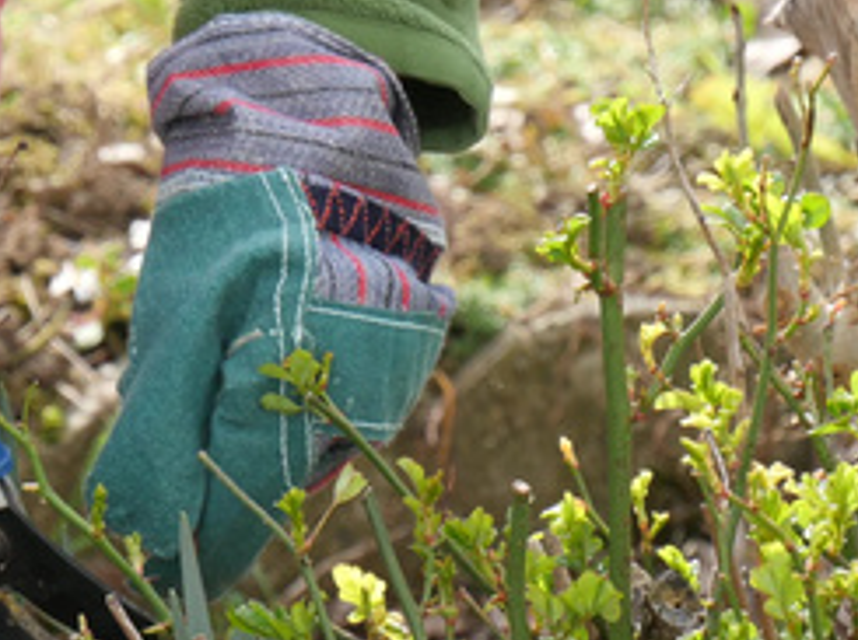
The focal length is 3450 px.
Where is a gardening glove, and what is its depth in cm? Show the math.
Pixel: (267, 281)
Edges: (211, 589), (323, 29)
Size in the image = √((323 - 211)² + (589 - 29)²) = 571 px
Actual size ≈ 21.9 cm
Distance from the camera = focal length · actual size / size in the image = 3450 · 21.9 / 571 = 132.3 cm
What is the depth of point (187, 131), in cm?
137.7
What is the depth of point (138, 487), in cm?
130.3
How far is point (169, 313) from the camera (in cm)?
132.1
